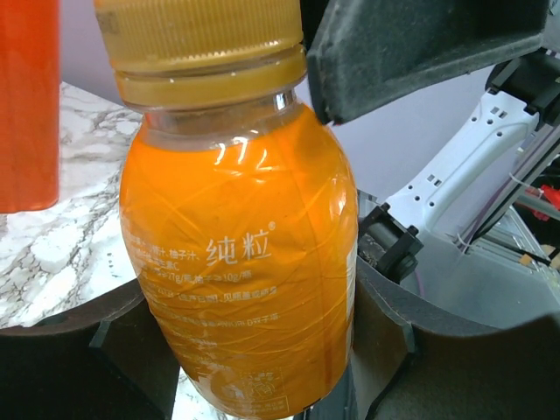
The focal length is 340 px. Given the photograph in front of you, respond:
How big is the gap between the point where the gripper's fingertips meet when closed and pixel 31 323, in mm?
323

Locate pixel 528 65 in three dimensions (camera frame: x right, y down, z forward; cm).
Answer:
(27.8, -16.9, 38.5)

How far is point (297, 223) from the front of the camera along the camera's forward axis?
7.1 cm

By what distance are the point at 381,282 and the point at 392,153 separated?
2.201 ft

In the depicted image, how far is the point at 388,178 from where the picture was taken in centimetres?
76.0

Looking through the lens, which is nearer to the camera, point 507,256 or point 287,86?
point 287,86

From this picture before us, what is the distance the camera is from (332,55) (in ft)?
0.176

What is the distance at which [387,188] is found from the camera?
77.3 centimetres

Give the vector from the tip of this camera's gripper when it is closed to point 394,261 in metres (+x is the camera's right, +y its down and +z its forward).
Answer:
(0.144, 0.039, 0.274)

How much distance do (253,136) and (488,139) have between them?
16.43 inches

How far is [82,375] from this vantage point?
0.211ft

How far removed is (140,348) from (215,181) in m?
0.054

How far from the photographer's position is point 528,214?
3.974 ft

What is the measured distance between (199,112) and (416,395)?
6.9 cm

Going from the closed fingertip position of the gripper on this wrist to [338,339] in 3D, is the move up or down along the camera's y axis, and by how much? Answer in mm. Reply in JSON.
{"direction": "down", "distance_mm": 17}

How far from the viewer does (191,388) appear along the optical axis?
345 millimetres

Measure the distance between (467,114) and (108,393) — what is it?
74.5 centimetres

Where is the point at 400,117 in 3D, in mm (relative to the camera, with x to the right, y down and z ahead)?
(235, -193, 684)

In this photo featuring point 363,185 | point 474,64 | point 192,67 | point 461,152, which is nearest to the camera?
point 192,67

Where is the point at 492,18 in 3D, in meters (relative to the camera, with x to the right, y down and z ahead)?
(0.056, -0.052, 0.090)

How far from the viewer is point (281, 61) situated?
65mm

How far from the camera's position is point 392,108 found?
677mm

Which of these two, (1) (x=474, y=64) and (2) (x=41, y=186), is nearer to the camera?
(1) (x=474, y=64)

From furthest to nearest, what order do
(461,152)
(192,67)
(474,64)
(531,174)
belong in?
1. (531,174)
2. (461,152)
3. (474,64)
4. (192,67)

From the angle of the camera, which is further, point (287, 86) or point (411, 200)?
point (411, 200)

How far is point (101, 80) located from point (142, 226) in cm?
82.3

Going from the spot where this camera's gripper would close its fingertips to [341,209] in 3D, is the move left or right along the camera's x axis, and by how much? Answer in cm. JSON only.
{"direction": "right", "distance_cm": 2.0}
